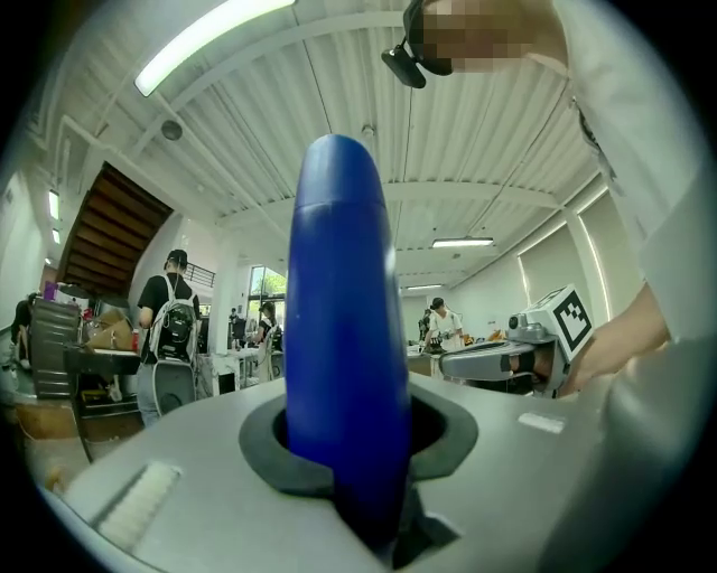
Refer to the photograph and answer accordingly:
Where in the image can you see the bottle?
(335, 325)

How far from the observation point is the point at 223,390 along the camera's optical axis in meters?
1.572

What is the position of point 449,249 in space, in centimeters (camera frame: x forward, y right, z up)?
(365.6, 212.5, 84.1)

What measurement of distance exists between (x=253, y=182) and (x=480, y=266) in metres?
5.514

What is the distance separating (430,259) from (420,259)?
28.7 centimetres

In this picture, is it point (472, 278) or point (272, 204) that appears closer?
point (272, 204)

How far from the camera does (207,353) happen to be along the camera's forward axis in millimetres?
1873

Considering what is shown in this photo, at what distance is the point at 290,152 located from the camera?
1.422 m

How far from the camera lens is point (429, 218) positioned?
2.662 meters

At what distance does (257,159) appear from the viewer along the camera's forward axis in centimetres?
140.9

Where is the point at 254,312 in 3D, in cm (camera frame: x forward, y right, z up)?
(657.2, -449.4, -121.6)

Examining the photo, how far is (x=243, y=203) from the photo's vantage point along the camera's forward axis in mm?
2027

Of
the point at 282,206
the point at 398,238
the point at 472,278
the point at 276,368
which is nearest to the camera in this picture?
the point at 282,206

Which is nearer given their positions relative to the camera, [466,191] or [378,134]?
[378,134]

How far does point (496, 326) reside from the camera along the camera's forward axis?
3.871m

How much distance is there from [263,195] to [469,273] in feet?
17.757

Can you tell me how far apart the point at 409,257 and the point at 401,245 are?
2.004 ft

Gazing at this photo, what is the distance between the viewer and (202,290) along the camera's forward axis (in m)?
6.077
